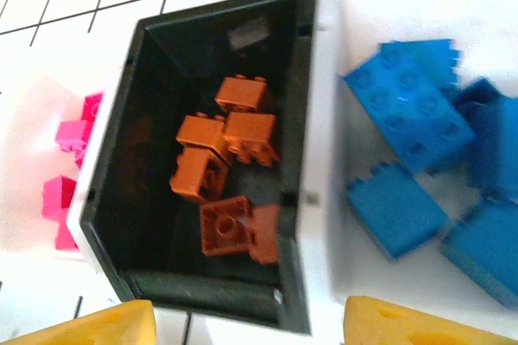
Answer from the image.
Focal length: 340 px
Question: Rotate this picture by 180°. Which side is the orange brick seen at 200,131 on relative to the blue lego seen at 401,217, left or right?
Answer: right

Question: Panning which way, left or right, would carry the blue lego seen at 401,217 out of view before it ever reaches the centre?
Answer: left

